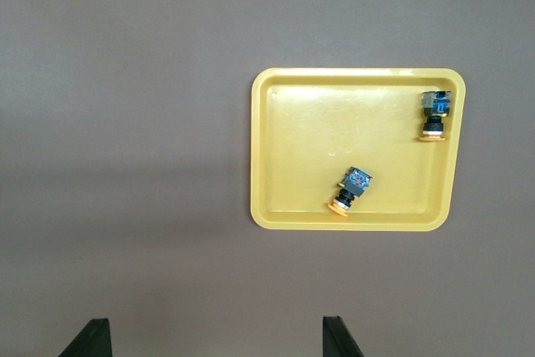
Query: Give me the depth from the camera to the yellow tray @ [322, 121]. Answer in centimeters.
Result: About 59.8 centimeters from the camera.
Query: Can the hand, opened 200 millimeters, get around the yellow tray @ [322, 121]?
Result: no
